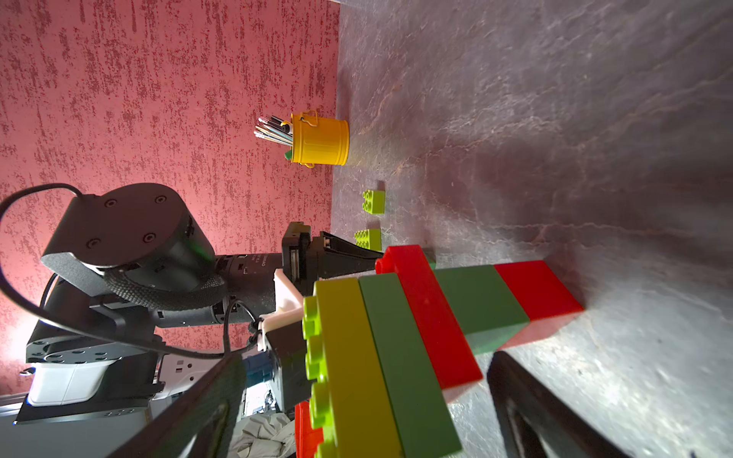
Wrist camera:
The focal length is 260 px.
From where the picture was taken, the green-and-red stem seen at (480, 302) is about 12.4 centimeters away.
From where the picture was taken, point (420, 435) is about 8.1 centimeters away.
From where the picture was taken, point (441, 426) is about 8.3 centimeters away.
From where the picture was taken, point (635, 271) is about 11.4 centimeters away.
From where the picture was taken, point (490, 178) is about 19.0 centimeters away.
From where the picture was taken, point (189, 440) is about 6.6 centimeters away.
